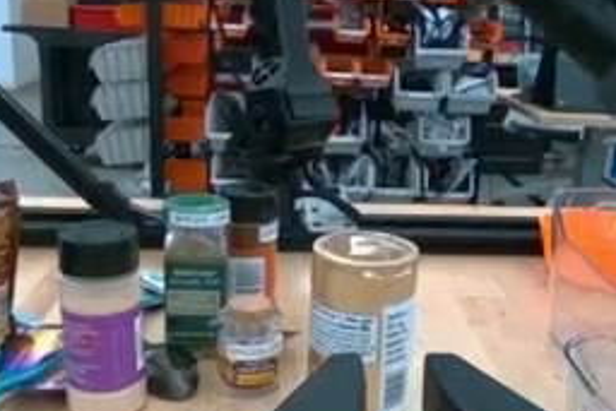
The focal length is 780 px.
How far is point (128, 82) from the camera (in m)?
2.668
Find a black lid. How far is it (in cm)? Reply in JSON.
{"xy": [97, 243], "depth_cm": 41.8}
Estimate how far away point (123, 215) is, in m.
0.730
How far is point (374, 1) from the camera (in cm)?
223.0
